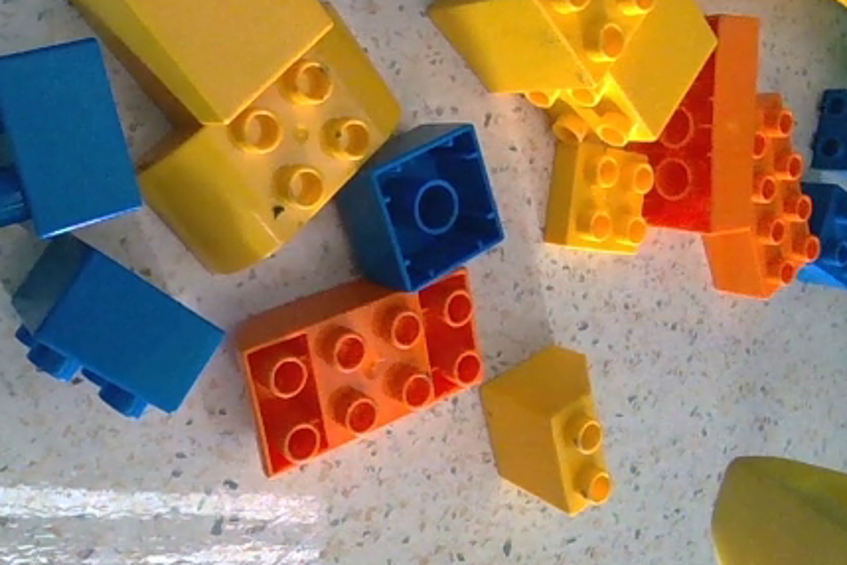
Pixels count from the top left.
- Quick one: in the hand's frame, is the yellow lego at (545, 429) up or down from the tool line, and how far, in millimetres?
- 72 millimetres down
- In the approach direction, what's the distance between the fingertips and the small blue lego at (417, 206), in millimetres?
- 103 millimetres
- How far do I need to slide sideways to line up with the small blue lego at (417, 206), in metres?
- 0.020 metres to the right
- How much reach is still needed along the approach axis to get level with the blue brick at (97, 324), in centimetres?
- 4.6 centimetres
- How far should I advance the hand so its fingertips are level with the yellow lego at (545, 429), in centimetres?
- 9.0 centimetres
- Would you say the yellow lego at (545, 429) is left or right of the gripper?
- right
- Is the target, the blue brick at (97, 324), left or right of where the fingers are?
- left
